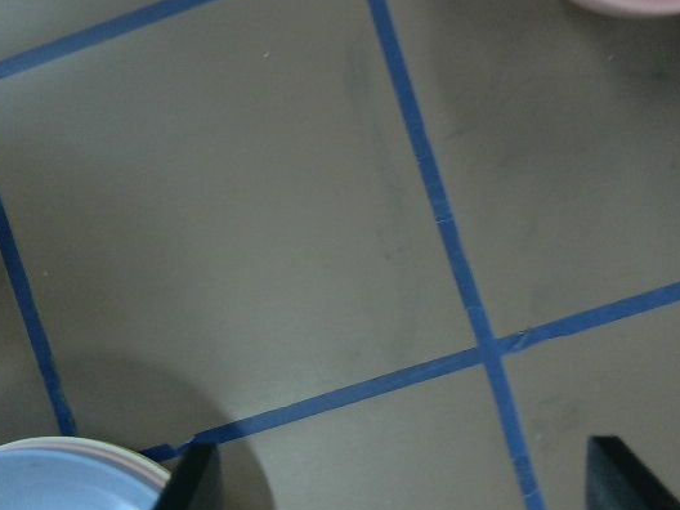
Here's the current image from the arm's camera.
[request] How far does the camera sit from point [350, 71] (cm)?
[reply] I'd estimate 32.4cm.
[request] What depth would a depth sensor at the camera report for point [533, 205] (cm)?
[reply] Its depth is about 32.1cm.
[request] Tell me the distance from the viewpoint to point [210, 401]. (Unit: cm)
[reply] Somewhere near 34.2cm.
[request] How far does point [550, 152] lie from the point of view of this shot (cm)?
[reply] Around 31.9cm.
